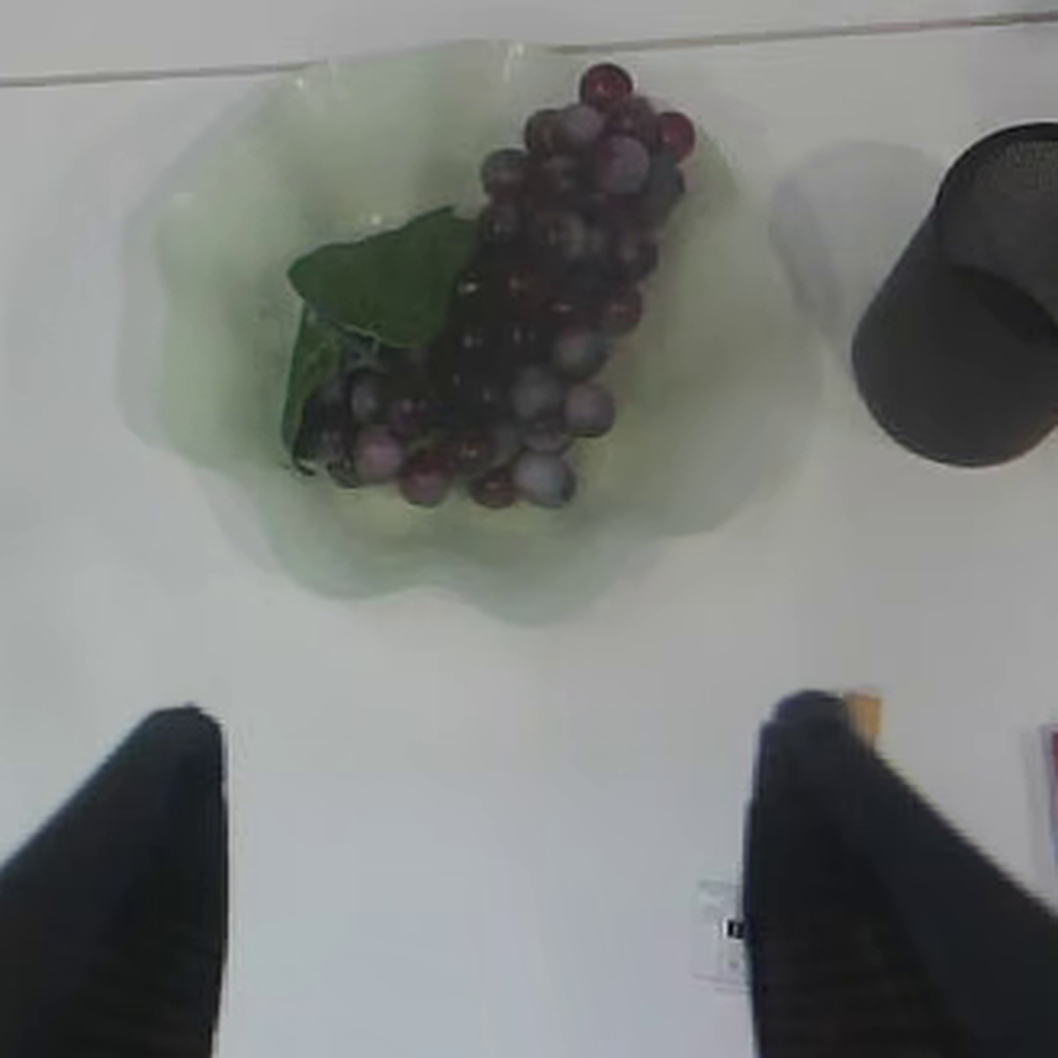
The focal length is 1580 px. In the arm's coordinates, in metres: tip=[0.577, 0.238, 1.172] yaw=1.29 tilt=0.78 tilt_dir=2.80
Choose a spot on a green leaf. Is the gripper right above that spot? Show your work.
Green leaf: pixel (381, 287)
Spot straight below the gripper: (387, 1015)
Error right in the picture ≈ -0.010 m
Error up in the picture ≈ 0.226 m
Picture right, in the arm's axes = (cos(yaw), sin(yaw)) = (cos(1.29), sin(1.29)) = (0.277, 0.961)
Picture up, in the arm's axes = (-sin(yaw), cos(yaw)) = (-0.961, 0.277)
Move = error right * picture right + error up * picture up = -0.010 * (0.277, 0.961) + 0.226 * (-0.961, 0.277) = (-0.220, 0.053) m
Target = tip + move = (0.577, 0.238) + (-0.220, 0.053) = (0.357, 0.291) m
Length of the move = sqrt((-0.220)^2 + 0.053^2) = 0.226 m
Lined up (within 0.02 m)? 0.226 >= 0.02, so no
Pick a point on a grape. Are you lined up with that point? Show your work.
Grape: pixel (545, 480)
Spot straight below the gripper: (387, 1015)
Error right in the picture ≈ 0.048 m
Error up in the picture ≈ 0.168 m
Picture right, in the arm's axes = (cos(yaw), sin(yaw)) = (cos(1.29), sin(1.29)) = (0.277, 0.961)
Picture up, in the arm's axes = (-sin(yaw), cos(yaw)) = (-0.961, 0.277)
Move = error right * picture right + error up * picture up = 0.048 * (0.277, 0.961) + 0.168 * (-0.961, 0.277) = (-0.148, 0.093) m
Target = tip + move = (0.577, 0.238) + (-0.148, 0.093) = (0.429, 0.331) m
Length of the move = sqrt((-0.148)^2 + 0.093^2) = 0.175 m
Lined up (within 0.02 m)? 0.175 >= 0.02, so no
